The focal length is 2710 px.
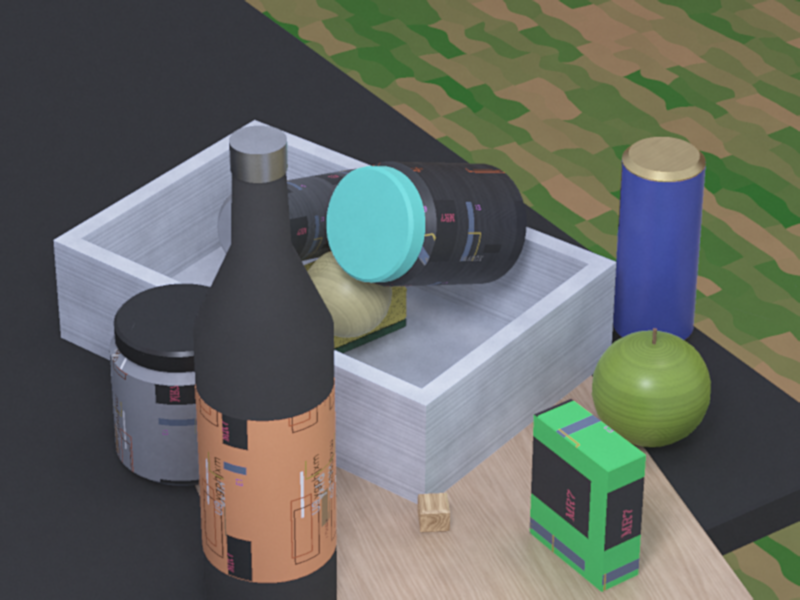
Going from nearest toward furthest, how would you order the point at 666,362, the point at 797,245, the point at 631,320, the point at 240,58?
the point at 666,362 → the point at 631,320 → the point at 240,58 → the point at 797,245

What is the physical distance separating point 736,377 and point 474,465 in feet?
0.649

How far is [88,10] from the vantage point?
2181mm

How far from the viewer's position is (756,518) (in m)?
1.640

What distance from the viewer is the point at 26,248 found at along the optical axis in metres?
1.877

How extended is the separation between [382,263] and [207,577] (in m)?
0.235

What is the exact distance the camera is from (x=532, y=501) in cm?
159.5

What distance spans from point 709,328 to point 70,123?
5.167 ft

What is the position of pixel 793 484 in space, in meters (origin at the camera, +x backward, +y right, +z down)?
(-1.652, 0.240, 0.112)

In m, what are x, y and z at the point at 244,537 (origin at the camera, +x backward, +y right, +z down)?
(-1.493, -0.086, 0.131)

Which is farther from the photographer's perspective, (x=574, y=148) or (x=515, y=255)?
(x=574, y=148)

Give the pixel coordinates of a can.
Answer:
(658, 237)

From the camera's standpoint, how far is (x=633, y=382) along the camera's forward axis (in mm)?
1644

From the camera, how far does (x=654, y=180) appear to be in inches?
67.02

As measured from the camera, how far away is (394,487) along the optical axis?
64.59 inches

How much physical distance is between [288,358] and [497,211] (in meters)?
0.302

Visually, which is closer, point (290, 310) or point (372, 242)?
point (290, 310)

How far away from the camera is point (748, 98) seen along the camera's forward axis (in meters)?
3.964

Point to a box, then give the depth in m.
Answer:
[587, 494], 1.542 m
